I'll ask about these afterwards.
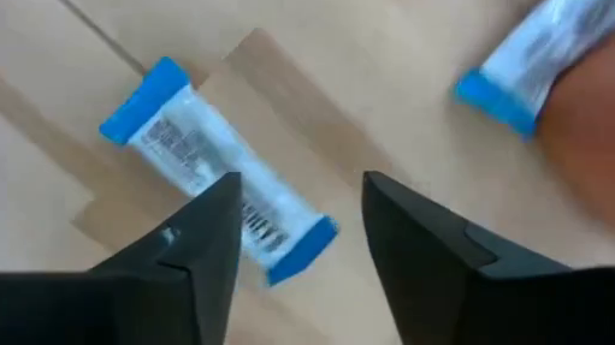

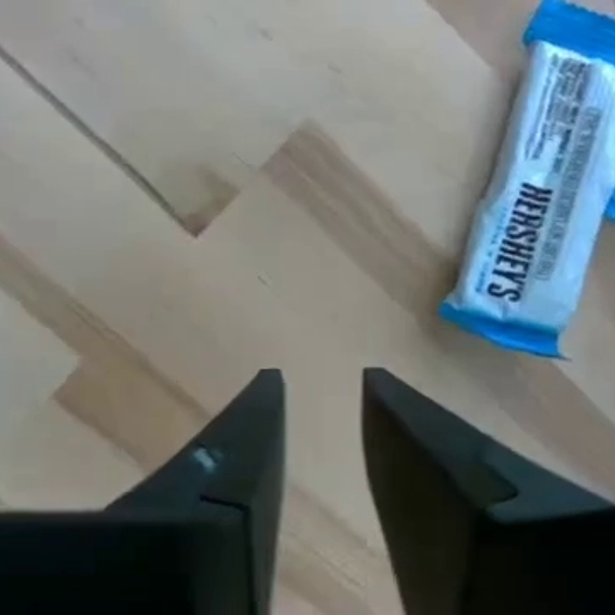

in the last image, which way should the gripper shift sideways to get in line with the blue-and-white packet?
right
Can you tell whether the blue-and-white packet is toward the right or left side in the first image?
left
